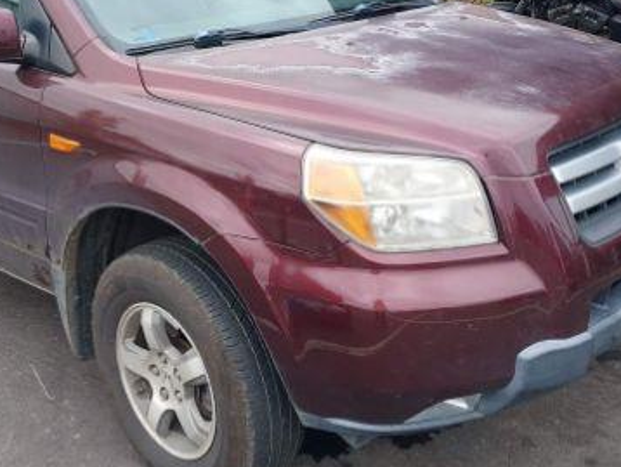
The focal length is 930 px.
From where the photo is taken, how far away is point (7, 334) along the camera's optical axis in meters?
3.88

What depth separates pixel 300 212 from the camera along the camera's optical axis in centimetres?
230

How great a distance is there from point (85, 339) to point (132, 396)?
0.29m

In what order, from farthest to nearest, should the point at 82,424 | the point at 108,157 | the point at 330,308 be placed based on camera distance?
the point at 82,424 > the point at 108,157 > the point at 330,308

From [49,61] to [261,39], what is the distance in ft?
2.25

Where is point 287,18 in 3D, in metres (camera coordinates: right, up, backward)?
(-0.08, 0.75, -3.21)

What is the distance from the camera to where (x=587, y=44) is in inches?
124

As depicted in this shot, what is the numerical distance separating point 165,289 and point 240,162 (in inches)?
17.8

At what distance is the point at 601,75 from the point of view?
2.82 meters

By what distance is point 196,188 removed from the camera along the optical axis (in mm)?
2479

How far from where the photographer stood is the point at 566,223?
240 cm

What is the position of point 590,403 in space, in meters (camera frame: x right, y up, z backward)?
(0.97, -0.59, -3.39)

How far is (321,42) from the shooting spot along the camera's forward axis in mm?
2978

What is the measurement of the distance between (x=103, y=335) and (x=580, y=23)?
655cm

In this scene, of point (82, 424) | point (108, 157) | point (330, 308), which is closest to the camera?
point (330, 308)

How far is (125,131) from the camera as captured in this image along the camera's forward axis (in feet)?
8.69

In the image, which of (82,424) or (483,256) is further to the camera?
(82,424)

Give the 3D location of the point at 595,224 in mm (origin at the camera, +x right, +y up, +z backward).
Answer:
(754, 25, -2545)

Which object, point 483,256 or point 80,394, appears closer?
point 483,256

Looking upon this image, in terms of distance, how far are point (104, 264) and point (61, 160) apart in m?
0.37

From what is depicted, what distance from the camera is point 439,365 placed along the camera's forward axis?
2295mm

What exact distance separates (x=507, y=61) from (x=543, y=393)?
101 centimetres

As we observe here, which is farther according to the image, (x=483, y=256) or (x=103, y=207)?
(x=103, y=207)
